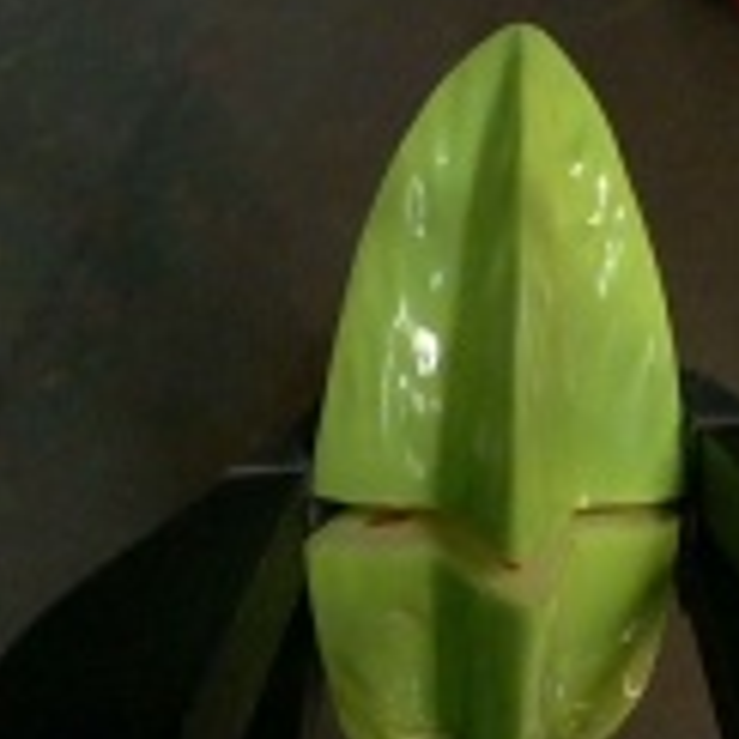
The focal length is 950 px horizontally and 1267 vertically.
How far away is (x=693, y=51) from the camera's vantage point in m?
0.211

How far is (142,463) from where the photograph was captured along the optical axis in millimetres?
191

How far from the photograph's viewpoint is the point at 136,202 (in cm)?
18.3

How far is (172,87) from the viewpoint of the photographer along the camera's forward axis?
0.181 metres

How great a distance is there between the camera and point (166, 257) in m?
0.186

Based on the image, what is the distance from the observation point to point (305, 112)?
7.41 inches

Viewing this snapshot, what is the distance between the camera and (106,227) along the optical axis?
0.182m

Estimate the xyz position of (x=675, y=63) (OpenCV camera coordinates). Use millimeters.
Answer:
(71, -53, 211)

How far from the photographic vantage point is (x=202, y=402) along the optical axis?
193mm

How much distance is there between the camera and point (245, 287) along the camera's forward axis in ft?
0.626
